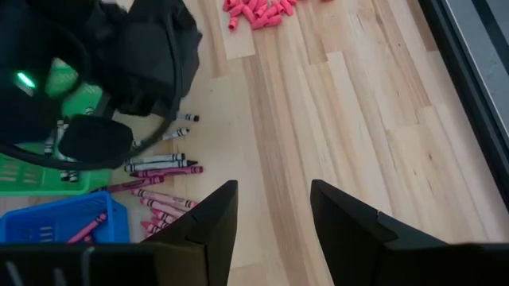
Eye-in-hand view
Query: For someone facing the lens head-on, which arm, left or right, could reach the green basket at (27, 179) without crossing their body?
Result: right
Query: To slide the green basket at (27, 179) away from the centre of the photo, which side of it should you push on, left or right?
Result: right
